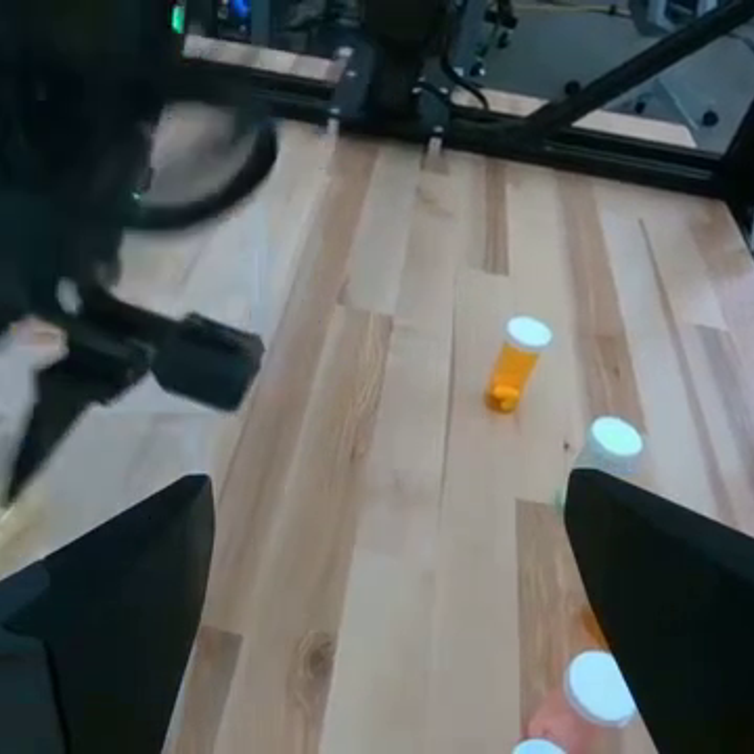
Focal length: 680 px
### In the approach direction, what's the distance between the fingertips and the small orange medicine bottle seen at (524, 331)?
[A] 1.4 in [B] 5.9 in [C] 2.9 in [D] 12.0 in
D

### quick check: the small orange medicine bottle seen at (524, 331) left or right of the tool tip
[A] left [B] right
B

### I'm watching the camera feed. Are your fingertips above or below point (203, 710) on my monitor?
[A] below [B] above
B

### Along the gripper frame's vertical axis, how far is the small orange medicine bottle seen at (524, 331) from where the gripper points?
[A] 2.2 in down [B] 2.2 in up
A

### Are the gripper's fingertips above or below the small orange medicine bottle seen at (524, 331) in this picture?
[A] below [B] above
A

